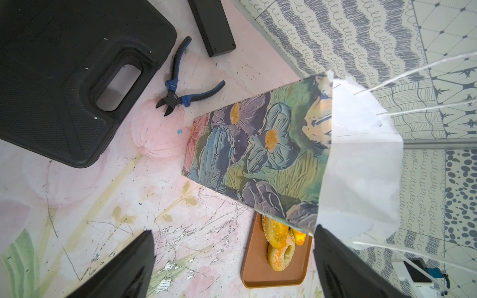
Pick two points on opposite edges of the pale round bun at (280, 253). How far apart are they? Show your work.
Actual size ≈ 8.5 cm
Edge pixels: (268, 261), (295, 244)
Apparent size = sqrt((295 - 268)^2 + (261 - 244)^2) = 32 px
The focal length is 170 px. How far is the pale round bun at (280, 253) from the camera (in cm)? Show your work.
Distance from the camera = focal length * actual size / apparent size = 170 * 8.5 / 32 = 45.2 cm
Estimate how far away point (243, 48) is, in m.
0.415
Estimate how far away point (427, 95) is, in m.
0.494
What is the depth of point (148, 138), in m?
0.292
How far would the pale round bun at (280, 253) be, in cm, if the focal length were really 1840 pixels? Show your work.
Distance from the camera = focal length * actual size / apparent size = 1840 * 8.5 / 32 = 488.8 cm
